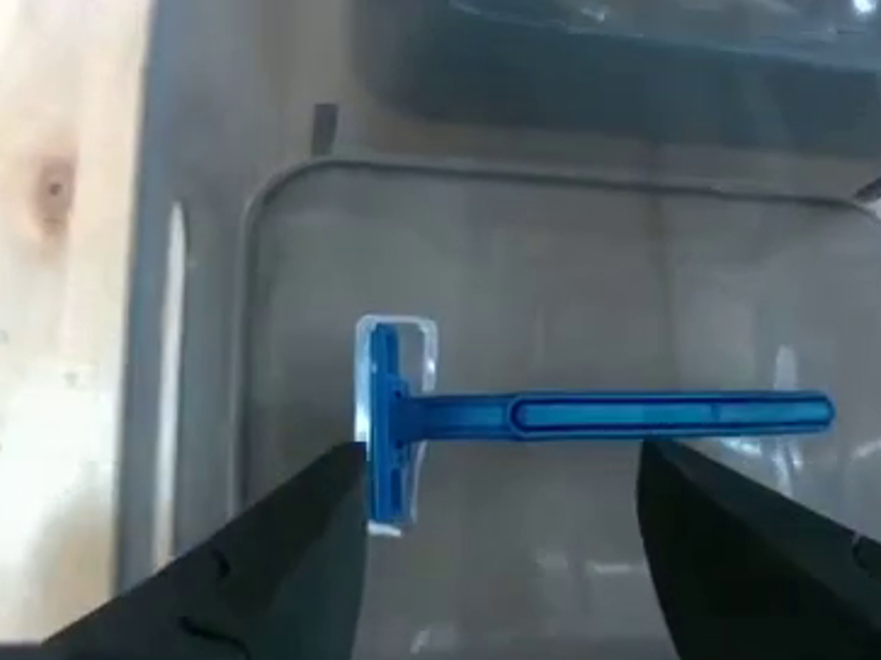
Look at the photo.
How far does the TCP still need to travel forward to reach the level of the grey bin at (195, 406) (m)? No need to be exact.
Approximately 0.06 meters
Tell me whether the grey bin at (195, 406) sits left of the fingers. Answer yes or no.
Yes
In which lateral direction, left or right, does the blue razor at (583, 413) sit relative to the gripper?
Right
